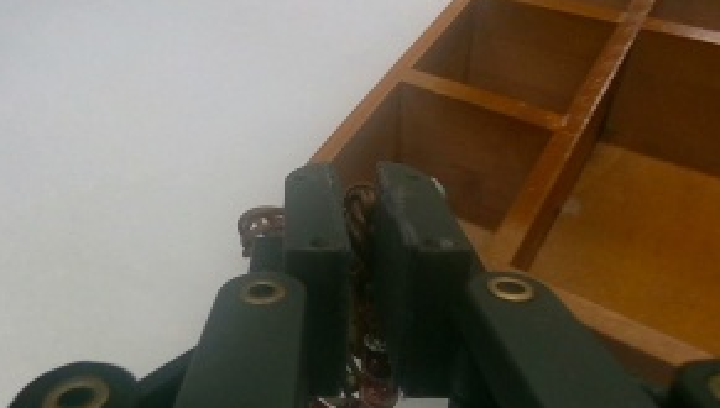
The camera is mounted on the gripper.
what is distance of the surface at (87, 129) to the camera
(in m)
approximately 0.269 m

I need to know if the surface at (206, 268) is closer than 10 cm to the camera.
no

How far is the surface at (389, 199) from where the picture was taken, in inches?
approximately 3.6 in

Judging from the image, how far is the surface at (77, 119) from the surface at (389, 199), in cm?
approximately 24.4 cm

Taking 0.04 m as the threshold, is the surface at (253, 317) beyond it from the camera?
yes

